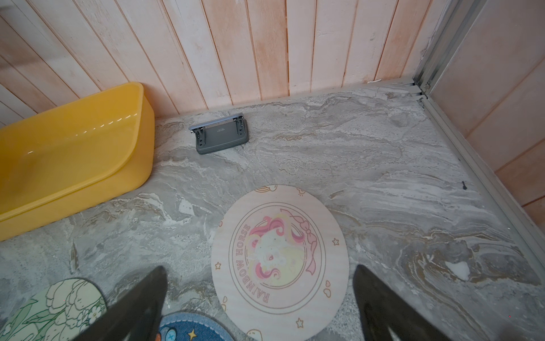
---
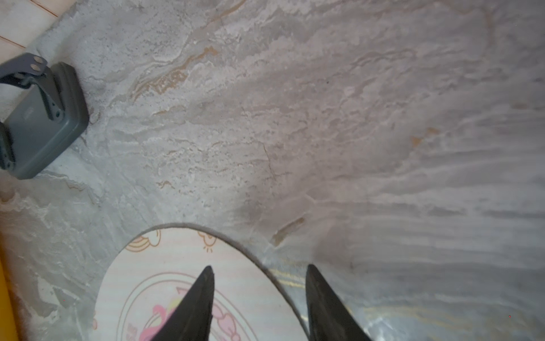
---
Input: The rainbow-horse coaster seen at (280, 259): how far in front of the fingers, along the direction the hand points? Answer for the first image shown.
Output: That'd be 4.4 inches.
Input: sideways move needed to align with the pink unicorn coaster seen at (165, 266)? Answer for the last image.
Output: About 2.7 inches to the left.
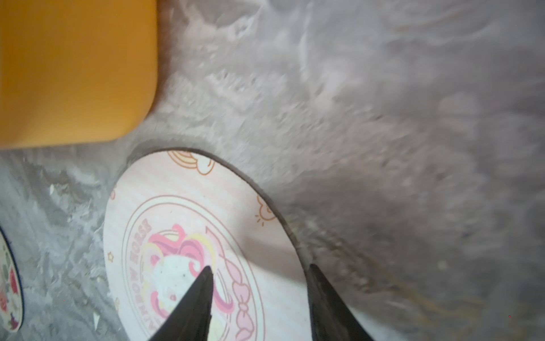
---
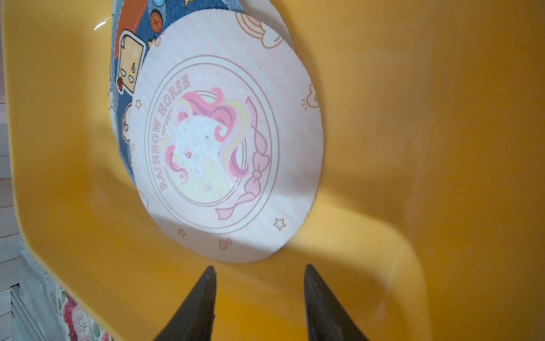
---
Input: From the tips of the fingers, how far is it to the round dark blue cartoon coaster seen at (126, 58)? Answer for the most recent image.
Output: Roughly 7.9 inches.
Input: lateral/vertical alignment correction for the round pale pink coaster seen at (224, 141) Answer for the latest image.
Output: Adjust 1.1 inches to the left and 1.7 inches up.
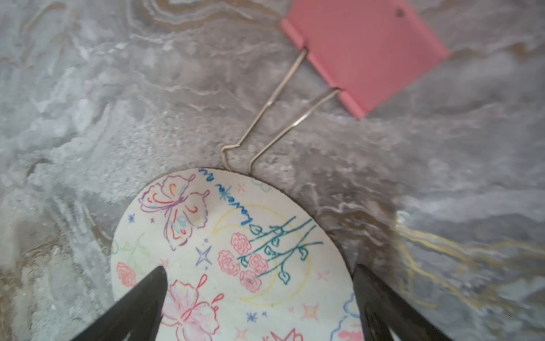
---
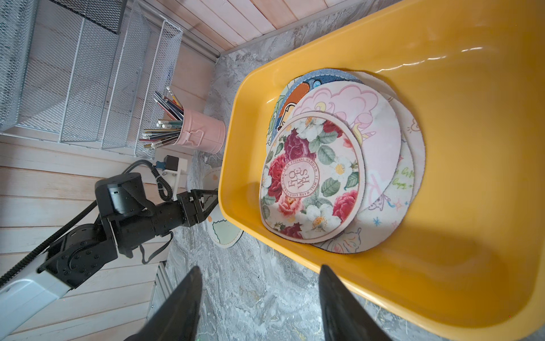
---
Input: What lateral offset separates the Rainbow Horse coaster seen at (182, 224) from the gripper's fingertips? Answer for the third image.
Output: 2.1 inches to the left, roughly.
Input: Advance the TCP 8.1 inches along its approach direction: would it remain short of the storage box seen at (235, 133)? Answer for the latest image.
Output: Yes.
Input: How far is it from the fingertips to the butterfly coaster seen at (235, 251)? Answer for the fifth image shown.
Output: Roughly 1.0 inches.
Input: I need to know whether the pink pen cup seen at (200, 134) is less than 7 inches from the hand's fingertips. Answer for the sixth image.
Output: No.
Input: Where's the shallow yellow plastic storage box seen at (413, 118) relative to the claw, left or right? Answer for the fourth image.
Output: Right, no doubt.
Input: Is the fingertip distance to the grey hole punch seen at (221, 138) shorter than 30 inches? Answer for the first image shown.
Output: Yes.
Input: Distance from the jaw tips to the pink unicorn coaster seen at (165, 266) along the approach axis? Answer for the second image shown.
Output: 1.1 inches from the fingertips.
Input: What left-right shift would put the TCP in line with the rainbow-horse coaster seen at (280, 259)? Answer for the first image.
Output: 0.9 inches to the right, more or less.
